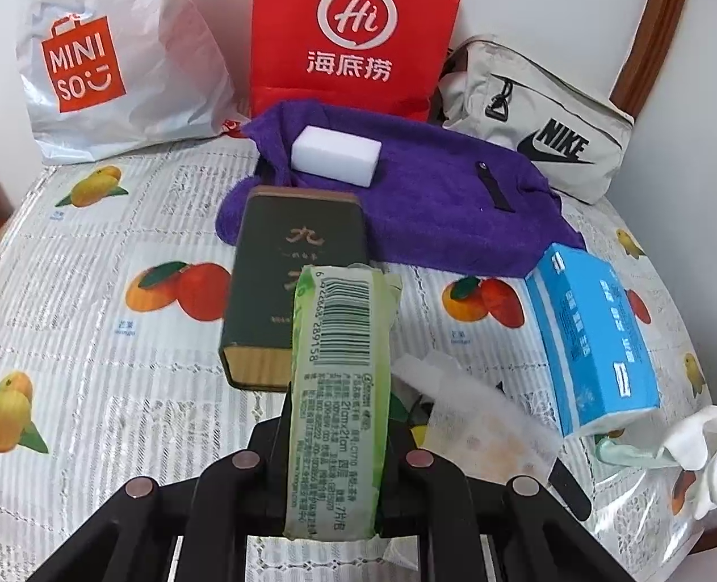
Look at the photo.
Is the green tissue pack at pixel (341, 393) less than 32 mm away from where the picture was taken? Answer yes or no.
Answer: no
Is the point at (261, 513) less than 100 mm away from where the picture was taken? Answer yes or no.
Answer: yes
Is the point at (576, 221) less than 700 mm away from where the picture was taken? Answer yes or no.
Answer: yes
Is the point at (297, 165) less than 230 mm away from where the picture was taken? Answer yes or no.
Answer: no
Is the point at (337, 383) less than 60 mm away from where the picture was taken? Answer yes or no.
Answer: no
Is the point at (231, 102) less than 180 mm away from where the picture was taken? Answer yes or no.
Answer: no
